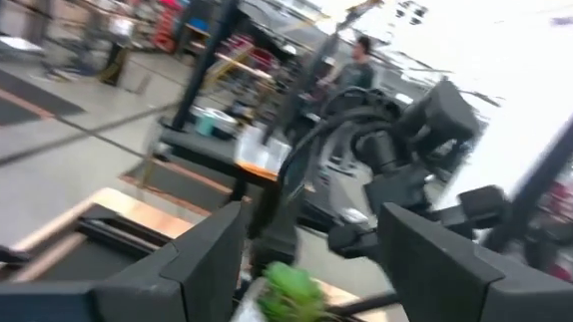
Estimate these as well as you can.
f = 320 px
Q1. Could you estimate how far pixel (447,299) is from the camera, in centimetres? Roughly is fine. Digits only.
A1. 7

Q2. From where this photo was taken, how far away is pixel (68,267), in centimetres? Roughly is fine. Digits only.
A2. 53

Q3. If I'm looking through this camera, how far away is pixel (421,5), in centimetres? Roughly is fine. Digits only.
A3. 416

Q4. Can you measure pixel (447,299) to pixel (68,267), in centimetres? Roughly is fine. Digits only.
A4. 62

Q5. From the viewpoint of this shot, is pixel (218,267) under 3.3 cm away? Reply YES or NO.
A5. NO

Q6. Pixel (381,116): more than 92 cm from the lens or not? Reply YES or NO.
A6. NO

